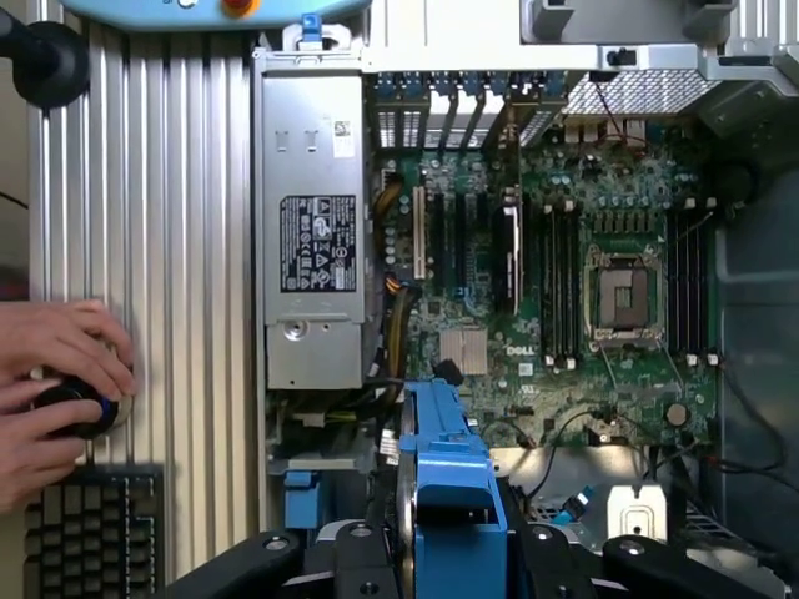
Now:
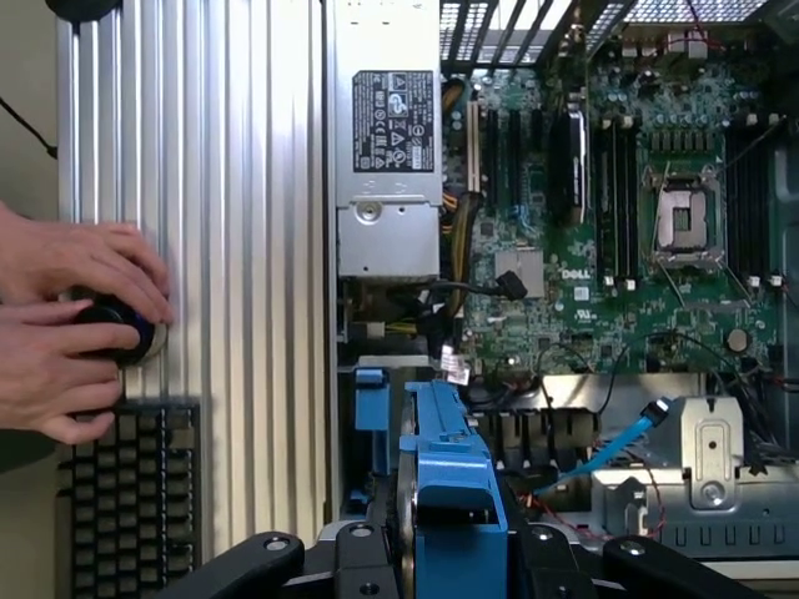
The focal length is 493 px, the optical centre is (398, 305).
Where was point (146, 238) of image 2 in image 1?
[112, 312]
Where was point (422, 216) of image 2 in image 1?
[345, 333]
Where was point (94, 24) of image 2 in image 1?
[63, 110]
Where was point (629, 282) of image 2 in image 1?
[569, 361]
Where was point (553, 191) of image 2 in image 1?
[495, 275]
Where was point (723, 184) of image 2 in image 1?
[665, 262]
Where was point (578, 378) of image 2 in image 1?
[521, 452]
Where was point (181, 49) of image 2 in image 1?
[145, 132]
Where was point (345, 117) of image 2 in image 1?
[272, 239]
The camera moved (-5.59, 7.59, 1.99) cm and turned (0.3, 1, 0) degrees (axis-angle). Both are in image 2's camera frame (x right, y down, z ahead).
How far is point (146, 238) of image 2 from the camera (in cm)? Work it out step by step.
In image 1: (112, 312)
Lens distortion: small
Without the rotation = (112, 312) rotated by (-0.3, -1, 0) degrees = (100, 315)
Disparity in y = 315 - 238 = 77 px
Pixels from centre = 315 - 305 = 10 px
Depth = (focal length * move down - pixels from centre * move ahead) / disparity = (493 * 7.59 - 10 * 1.99) / 77 = (3741.87 - 19.9) / 77 = 3721.97 / 77 = 48.3 cm
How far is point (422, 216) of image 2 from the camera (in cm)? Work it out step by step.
In image 1: (345, 333)
Lens distortion: small
Without the rotation = (345, 333) rotated by (-0.3, -1, 0) degrees = (336, 336)
Disparity in y = 336 - 216 = 120 px
Pixels from centre = 336 - 305 = 31 px
Depth = (focal length * move down - pixels from centre * move ahead) / disparity = (493 * 7.59 - 31 * 1.99) / 120 = (3741.87 - 61.69) / 120 = 3680.18 / 120 = 30.7 cm
